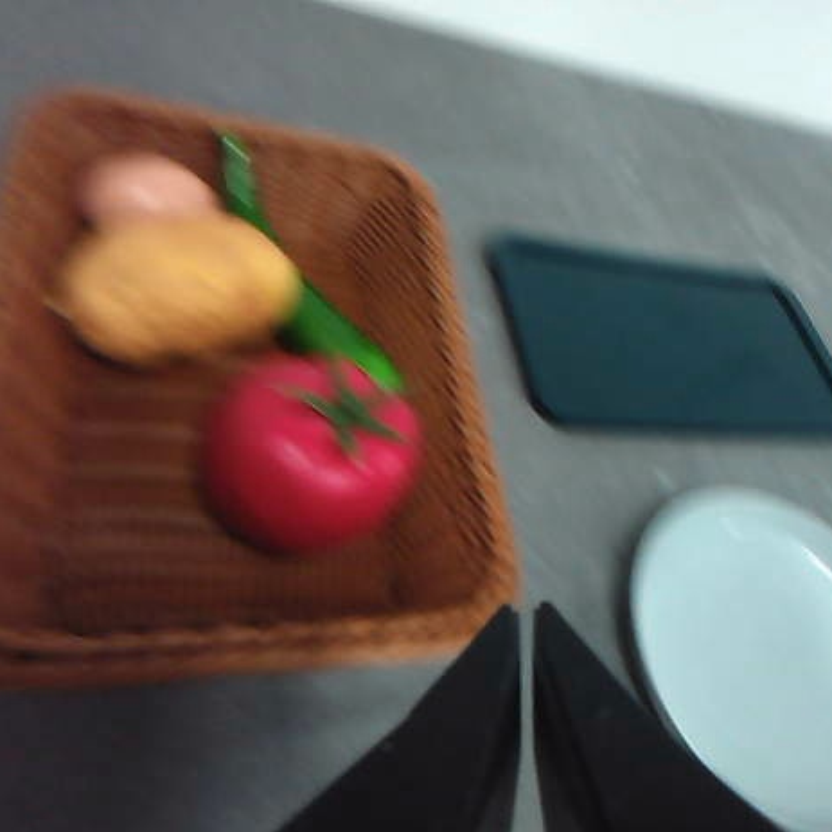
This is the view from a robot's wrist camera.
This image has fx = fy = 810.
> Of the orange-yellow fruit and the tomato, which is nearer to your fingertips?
The tomato.
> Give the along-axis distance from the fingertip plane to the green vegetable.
28.3cm.
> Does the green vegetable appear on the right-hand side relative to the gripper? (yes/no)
No.
